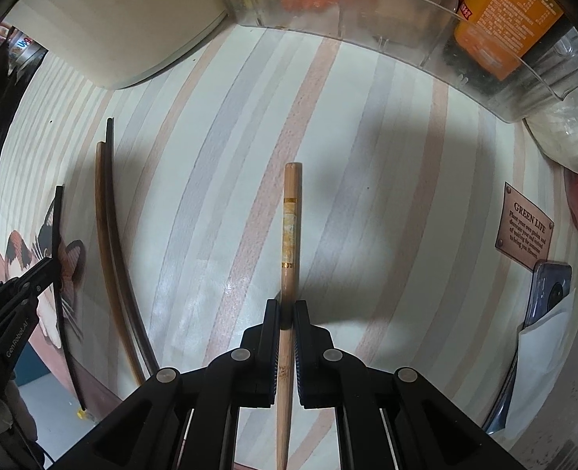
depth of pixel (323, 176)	13 cm
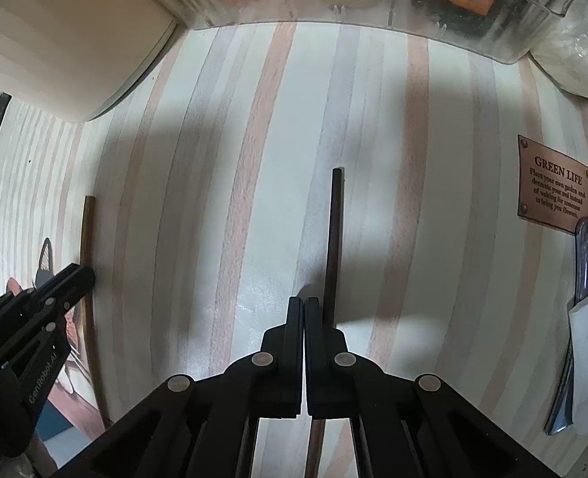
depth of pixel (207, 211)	15 cm
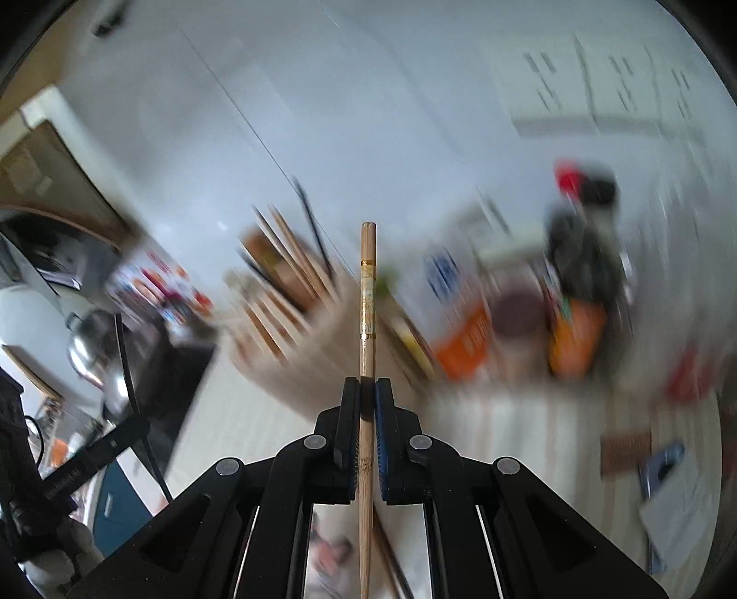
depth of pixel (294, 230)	37 cm
